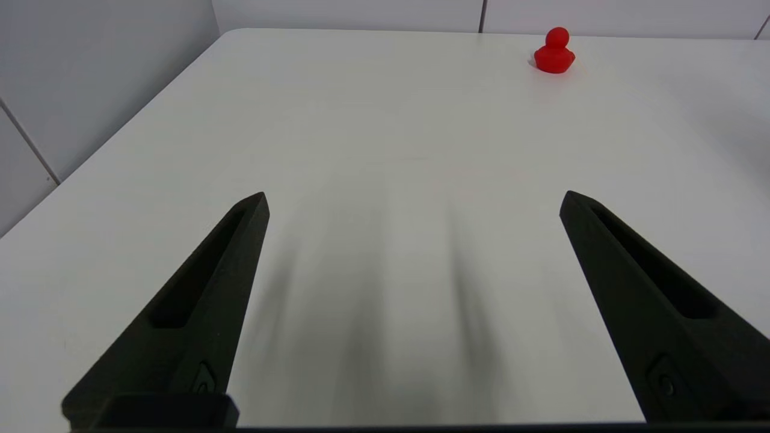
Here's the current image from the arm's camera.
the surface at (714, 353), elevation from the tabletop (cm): 11.9
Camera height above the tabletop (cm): 18.0
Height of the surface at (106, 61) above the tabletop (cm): 5.0
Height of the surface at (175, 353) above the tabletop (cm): 11.7
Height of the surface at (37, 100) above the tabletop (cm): 5.5
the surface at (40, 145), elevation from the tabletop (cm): 3.0
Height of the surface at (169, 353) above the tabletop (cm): 11.7
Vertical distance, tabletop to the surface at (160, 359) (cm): 11.7
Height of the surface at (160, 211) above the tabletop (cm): 0.0
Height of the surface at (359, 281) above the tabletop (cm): 0.0
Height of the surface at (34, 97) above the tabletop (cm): 5.8
